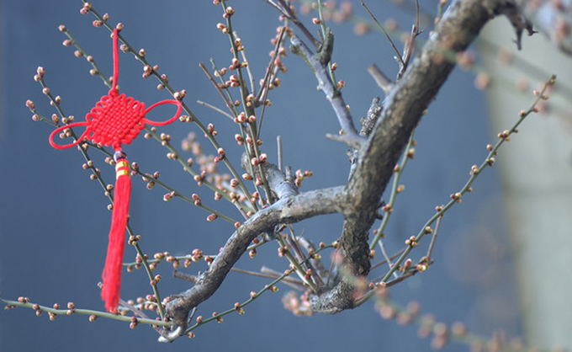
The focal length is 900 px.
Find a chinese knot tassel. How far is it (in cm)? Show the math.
Pixel: (116, 234)
Edges: (109, 310), (123, 153)
Apparent span = √((123 - 109)² + (310 - 153)²) = 158 px
Real span ≈ 11.5 cm
Distance from the camera = focal length × real span / apparent span = 900 × 11.5 / 158 = 65.5 cm
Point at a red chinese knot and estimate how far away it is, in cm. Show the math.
Pixel: (114, 133)
Edges: (112, 310), (117, 29)
Apparent span = √((117 - 112)² + (310 - 29)²) = 281 px
Real span ≈ 21.6 cm
Distance from the camera = focal length × real span / apparent span = 900 × 21.6 / 281 = 69.2 cm
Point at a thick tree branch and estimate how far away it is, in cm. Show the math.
Pixel: (242, 242)
Edges: (161, 339), (340, 186)
Apparent span = √((340 - 161)² + (339 - 186)²) = 235 px
Real span ≈ 17.5 cm
Distance from the camera = focal length × real span / apparent span = 900 × 17.5 / 235 = 67.0 cm
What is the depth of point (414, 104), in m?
0.56
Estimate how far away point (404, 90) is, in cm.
56.3
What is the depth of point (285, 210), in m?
0.64
